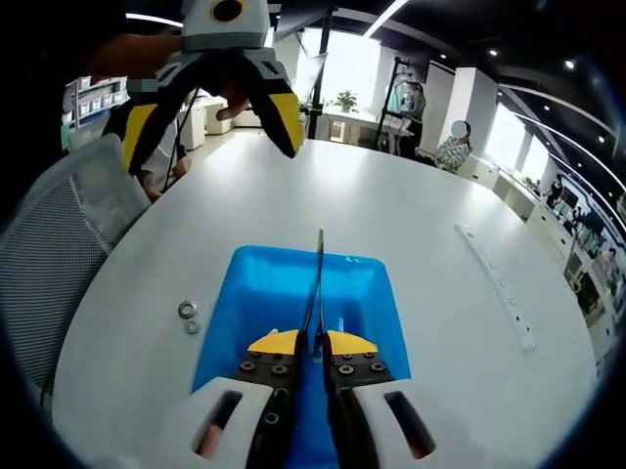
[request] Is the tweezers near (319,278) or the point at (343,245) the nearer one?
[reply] The tweezers near (319,278)
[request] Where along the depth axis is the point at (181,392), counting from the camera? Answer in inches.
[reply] Around 3.9 inches
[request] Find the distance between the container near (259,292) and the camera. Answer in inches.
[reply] Around 7.0 inches
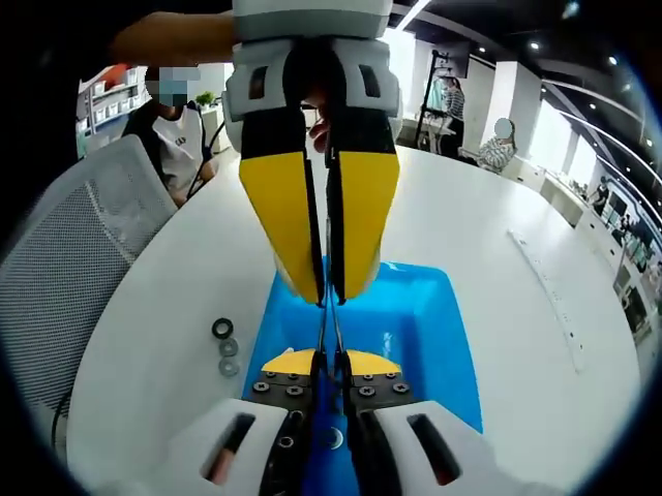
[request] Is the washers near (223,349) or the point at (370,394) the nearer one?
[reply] The point at (370,394)
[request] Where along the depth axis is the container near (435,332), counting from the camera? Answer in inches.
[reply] Around 5.5 inches
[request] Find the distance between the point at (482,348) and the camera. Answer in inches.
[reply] Around 6.0 inches
